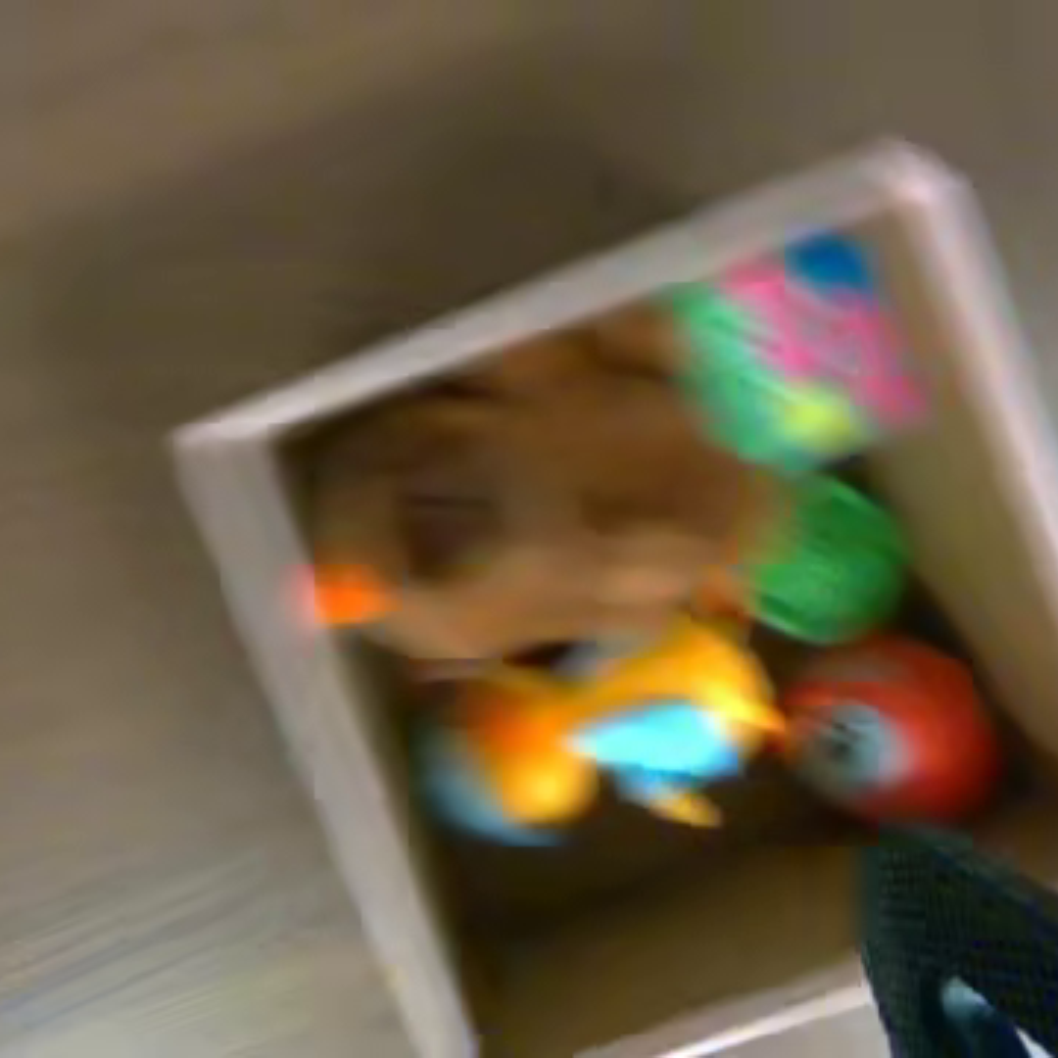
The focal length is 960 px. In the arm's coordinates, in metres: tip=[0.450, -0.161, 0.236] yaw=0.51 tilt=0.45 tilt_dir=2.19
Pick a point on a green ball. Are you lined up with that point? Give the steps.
Green ball: pixel (830, 577)
Going straight down, the gripper lands at: (446, 653)
Offset right in the image ≈ 0.122 m
Offset up in the image ≈ 0.019 m
Image right, in the arm's axes = (cos(yaw), sin(yaw)) = (cos(0.51), sin(0.51)) = (0.873, 0.488)
Image up, in the arm's axes = (-sin(yaw), cos(yaw)) = (-0.488, 0.873)
Move = offset right * image right + offset up * image up = 0.122 * (0.873, 0.488) + 0.019 * (-0.488, 0.873) = (0.097, 0.076) m
Goal = tip + move = (0.450, -0.161) + (0.097, 0.076) = (0.547, -0.085) m
Distance to move = sqrt(0.097^2 + 0.076^2) = 0.123 m
Lined up (within 0.02 m)? 0.123 >= 0.02, so no
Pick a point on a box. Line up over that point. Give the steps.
Box: pixel (686, 956)
Going straight down, the gripper lands at: (446, 653)
Offset right in the image ≈ 0.071 m
Offset up in the image ≈ -0.094 m
Image right, in the arm's axes = (cos(yaw), sin(yaw)) = (cos(0.51), sin(0.51)) = (0.873, 0.488)
Image up, in the arm's axes = (-sin(yaw), cos(yaw)) = (-0.488, 0.873)
Move = offset right * image right + offset up * image up = 0.071 * (0.873, 0.488) + (-0.094) * (-0.488, 0.873) = (0.108, -0.047) m
Goal = tip + move = (0.450, -0.161) + (0.108, -0.047) = (0.558, -0.208) m
Distance to move = sqrt(0.108^2 + (-0.047)^2) = 0.118 m
Already lined up (within 0.02 m)? 0.118 >= 0.02, so no
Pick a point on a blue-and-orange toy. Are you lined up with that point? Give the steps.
Blue-and-orange toy: pixel (653, 718)
Going straight down, the gripper lands at: (446, 653)
Offset right in the image ≈ 0.062 m
Offset up in the image ≈ -0.023 m
Image right, in the arm's axes = (cos(yaw), sin(yaw)) = (cos(0.51), sin(0.51)) = (0.873, 0.488)
Image up, in the arm's axes = (-sin(yaw), cos(yaw)) = (-0.488, 0.873)
Move = offset right * image right + offset up * image up = 0.062 * (0.873, 0.488) + (-0.023) * (-0.488, 0.873) = (0.065, 0.010) m
Goal = tip + move = (0.450, -0.161) + (0.065, 0.010) = (0.515, -0.151) m
Distance to move = sqrt(0.065^2 + 0.010^2) = 0.066 m
Lined up (within 0.02 m)? 0.066 >= 0.02, so no
